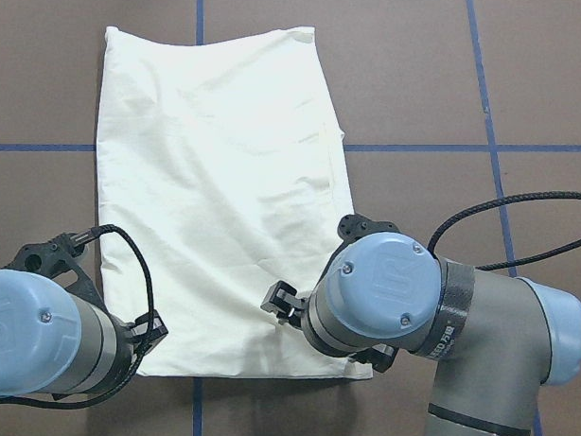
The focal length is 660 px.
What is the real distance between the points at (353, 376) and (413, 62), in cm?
46.0
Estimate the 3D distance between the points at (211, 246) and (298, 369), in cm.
18.8
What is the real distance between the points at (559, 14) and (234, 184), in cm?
56.1
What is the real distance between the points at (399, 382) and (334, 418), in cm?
9.0
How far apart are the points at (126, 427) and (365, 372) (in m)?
0.290
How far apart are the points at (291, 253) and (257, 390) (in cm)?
17.5
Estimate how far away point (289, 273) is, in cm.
82.7
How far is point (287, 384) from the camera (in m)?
0.788
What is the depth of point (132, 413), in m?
0.776
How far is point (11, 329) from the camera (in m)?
0.396
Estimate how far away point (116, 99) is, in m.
0.891
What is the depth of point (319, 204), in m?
0.861
